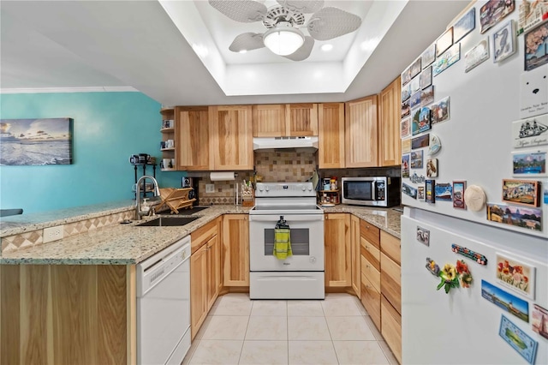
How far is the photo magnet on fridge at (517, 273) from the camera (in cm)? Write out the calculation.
Edges: (497, 253), (534, 299)
True size ≈ 13.7 cm
Apparent size = sqrt((534 - 497)^2 + (299 - 253)^2) = 59 px
Focal length ≈ 220 px
Distance = focal length * true size / apparent size = 220 * 13.7 / 59 = 51.1 cm
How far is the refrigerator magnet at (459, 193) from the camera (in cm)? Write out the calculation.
Edges: (459, 181), (458, 208)
True size ≈ 8.9 cm
Apparent size = sqrt((459 - 458)^2 + (208 - 181)^2) = 27 px
Distance = focal length * true size / apparent size = 220 * 8.9 / 27 = 72.5 cm
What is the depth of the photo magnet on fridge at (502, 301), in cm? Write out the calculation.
Edges: (481, 286), (529, 313)
True size ≈ 13.4 cm
Apparent size = sqrt((529 - 481)^2 + (313 - 286)^2) = 55 px
Distance = focal length * true size / apparent size = 220 * 13.4 / 55 = 53.6 cm
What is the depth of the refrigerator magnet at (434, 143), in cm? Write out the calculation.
Edges: (433, 133), (431, 156)
True size ≈ 8.5 cm
Apparent size = sqrt((433 - 431)^2 + (156 - 133)^2) = 23 px
Distance = focal length * true size / apparent size = 220 * 8.5 / 23 = 81.3 cm
